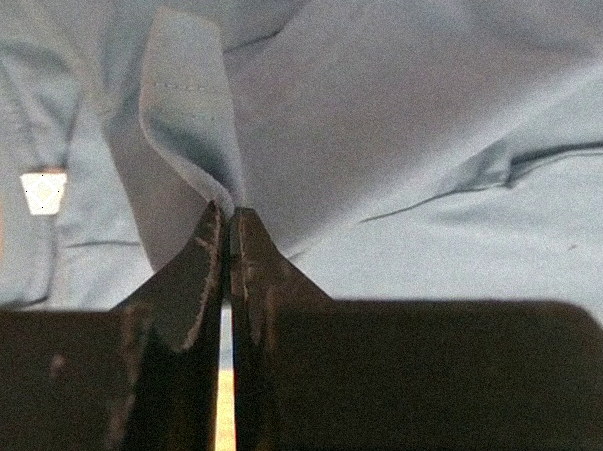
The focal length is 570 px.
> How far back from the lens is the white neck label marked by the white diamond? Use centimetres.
28.1
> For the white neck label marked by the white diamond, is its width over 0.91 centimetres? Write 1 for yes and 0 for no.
1
